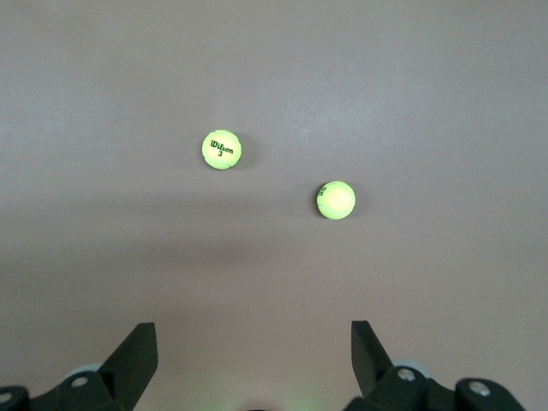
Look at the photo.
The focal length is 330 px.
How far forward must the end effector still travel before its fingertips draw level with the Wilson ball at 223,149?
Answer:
Roughly 41.3 cm ahead of the tips.
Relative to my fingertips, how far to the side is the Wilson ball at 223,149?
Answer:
For the Wilson ball at 223,149: 7.5 cm to the left.
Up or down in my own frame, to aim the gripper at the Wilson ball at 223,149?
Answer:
In the gripper's own frame, the vertical direction toward the Wilson ball at 223,149 is up.
